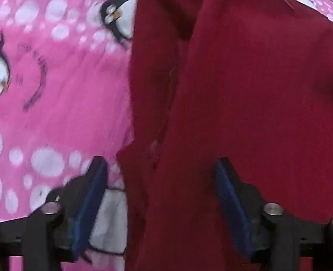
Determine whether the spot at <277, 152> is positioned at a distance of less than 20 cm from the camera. yes
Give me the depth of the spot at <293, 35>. 14.9 cm
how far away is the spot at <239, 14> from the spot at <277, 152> 9.3 cm
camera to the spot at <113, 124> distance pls 14.6 cm
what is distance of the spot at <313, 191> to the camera 13.0 cm
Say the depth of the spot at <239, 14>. 14.2 cm
